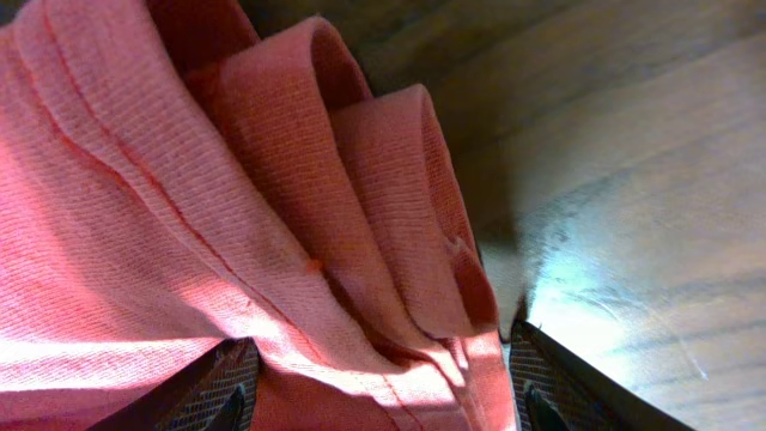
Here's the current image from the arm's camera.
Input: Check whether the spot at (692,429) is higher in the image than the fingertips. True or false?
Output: false
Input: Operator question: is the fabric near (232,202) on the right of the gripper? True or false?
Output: false
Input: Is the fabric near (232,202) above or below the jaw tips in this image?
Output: above
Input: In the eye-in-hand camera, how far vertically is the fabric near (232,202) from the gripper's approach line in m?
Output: up 0.05 m
